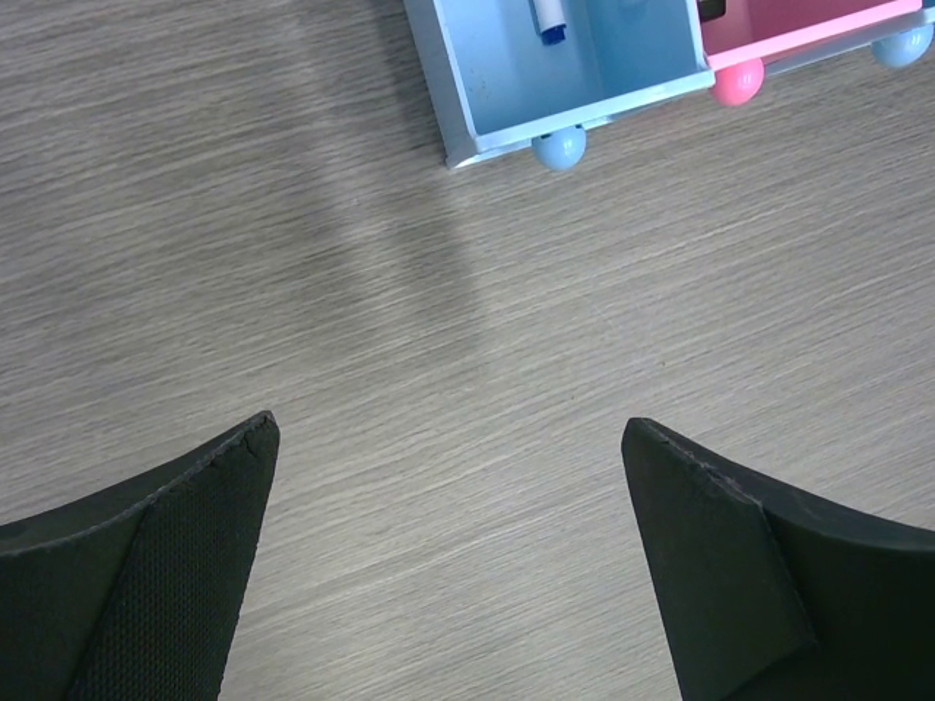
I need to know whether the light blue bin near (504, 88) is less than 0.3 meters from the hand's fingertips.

yes

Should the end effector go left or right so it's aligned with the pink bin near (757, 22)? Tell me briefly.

Easy: right.

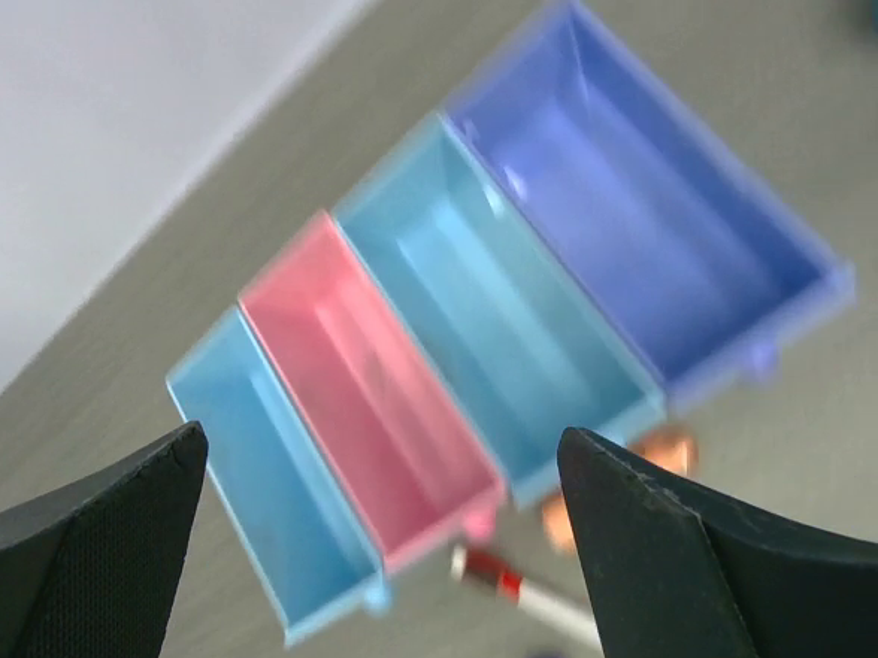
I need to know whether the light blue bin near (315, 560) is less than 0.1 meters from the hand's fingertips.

no

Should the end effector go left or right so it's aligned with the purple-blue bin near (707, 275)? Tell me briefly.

Easy: right.

